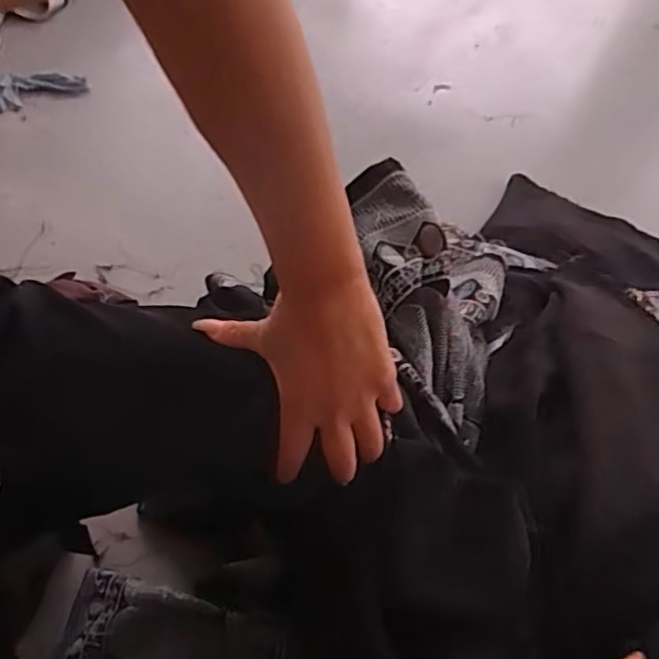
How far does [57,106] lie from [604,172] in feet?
3.365

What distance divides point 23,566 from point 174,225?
60.6cm

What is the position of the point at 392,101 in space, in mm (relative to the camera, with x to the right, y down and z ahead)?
(115, -439, 1317)

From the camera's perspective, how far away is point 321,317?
36.8cm

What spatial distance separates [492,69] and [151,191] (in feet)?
2.382

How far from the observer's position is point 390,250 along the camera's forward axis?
62.2 centimetres

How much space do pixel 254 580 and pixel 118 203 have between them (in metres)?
0.709

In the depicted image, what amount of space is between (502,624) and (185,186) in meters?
0.894

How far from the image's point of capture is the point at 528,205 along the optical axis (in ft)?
3.844

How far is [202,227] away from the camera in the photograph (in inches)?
42.04

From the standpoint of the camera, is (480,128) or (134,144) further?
(480,128)

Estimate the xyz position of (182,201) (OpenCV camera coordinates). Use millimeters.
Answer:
(-257, -218, 1097)

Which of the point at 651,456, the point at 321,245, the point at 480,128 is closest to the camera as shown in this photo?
the point at 321,245

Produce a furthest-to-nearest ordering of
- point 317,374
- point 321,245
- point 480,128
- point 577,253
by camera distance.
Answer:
point 480,128 > point 577,253 > point 317,374 > point 321,245

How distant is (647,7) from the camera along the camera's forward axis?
1.575m

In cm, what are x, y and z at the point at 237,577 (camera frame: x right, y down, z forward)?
(-10.0, 26.7, 65.6)

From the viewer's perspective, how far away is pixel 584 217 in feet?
3.754

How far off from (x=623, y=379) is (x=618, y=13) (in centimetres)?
125.0

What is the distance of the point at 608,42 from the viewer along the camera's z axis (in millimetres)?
1489

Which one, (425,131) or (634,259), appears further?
(425,131)

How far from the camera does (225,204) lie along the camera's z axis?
1.088 metres

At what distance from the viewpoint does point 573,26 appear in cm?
147.4
